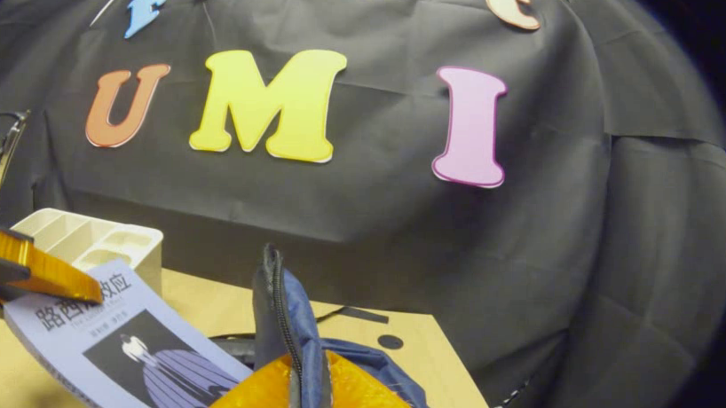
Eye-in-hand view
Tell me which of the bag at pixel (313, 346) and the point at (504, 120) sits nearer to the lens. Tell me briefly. The closer one is the bag at pixel (313, 346).
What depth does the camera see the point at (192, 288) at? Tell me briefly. Somewhere near 22.2 in.
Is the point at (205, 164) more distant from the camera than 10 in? yes
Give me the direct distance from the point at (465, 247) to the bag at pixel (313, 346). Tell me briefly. Somewhere around 22.1 in.
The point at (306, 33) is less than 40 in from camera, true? yes
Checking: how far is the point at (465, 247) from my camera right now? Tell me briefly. I'd estimate 24.5 in.
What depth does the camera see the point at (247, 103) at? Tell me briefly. The point at (247, 103) sits about 23.8 in away.
